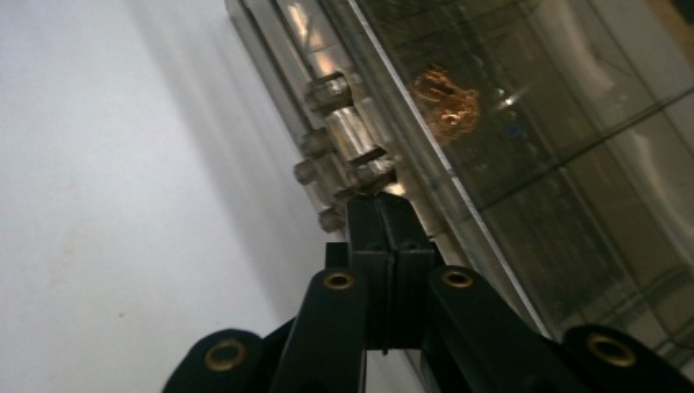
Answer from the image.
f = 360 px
pixel (156, 131) camera distance:
7.0 in
pixel (58, 333) or pixel (97, 115) in front:
pixel (58, 333)
pixel (58, 333) ↔ pixel (190, 143) distance:
4.0 in
